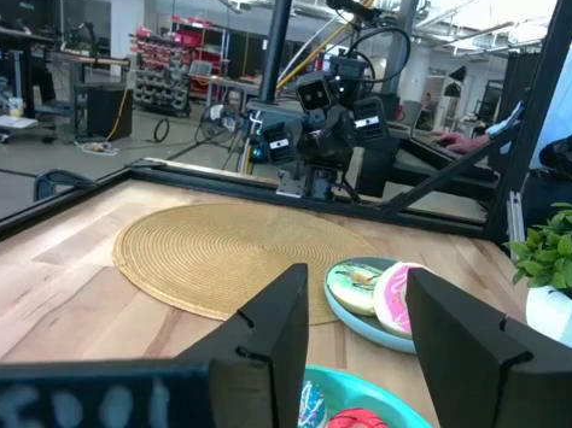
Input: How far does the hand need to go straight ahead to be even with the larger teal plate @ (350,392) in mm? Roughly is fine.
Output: 133 mm
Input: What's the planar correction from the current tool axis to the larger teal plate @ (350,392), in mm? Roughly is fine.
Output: right by 7 mm, down by 171 mm
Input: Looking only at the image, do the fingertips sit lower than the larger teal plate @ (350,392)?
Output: no
